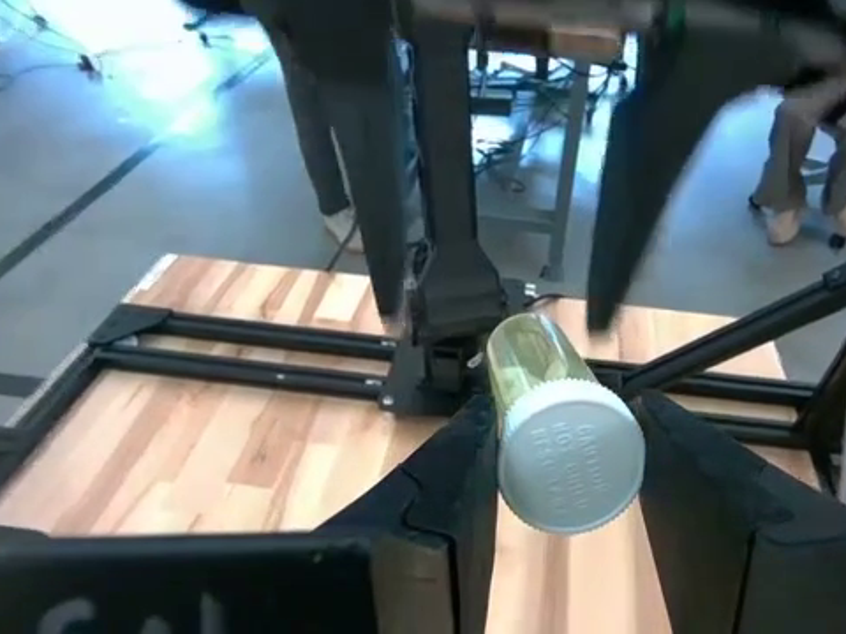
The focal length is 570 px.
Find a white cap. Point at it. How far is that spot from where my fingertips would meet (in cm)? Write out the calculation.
Where the fingertips would meet: pixel (560, 422), depth ≈ 11.0 cm
White cap: pixel (570, 451), depth ≈ 9.5 cm
Forward = object depth − fingertip depth = 9.5 − 11.0 = -1.5 cm
Right of the fingertips ≈ 0.0 cm
Down from the fingertips ≈ 0.2 cm
Total distance = √(forward² + right² + down²) = √((-1.5)² + 0.0² + 0.2²) = 1.5 cm
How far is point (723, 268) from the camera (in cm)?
207.0
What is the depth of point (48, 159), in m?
2.475
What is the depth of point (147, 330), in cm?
60.9
